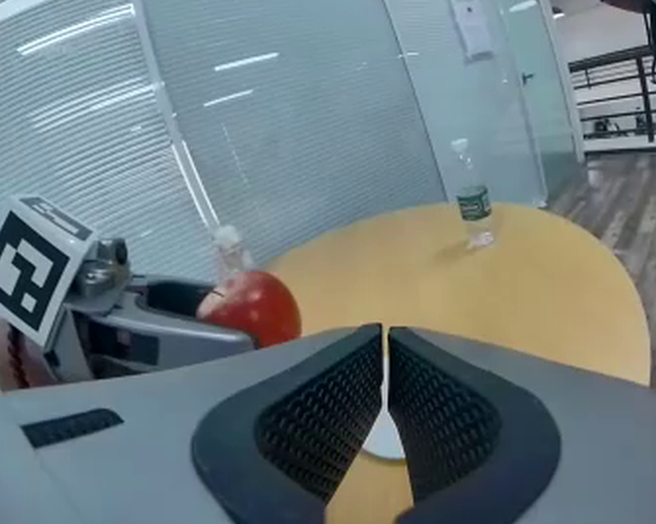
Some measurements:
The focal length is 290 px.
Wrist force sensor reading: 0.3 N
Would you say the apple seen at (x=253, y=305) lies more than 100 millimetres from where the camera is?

yes

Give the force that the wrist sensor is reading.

The wrist force sensor is reading 0.3 N.

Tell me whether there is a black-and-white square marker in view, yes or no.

Yes, there is a black-and-white square marker on the left side of the view.

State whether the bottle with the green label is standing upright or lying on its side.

The bottle with the green label is standing upright.

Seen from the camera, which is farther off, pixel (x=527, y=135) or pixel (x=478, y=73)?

Pixel (x=527, y=135) lies farther out.

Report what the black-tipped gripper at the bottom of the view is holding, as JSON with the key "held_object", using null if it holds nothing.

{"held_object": null}

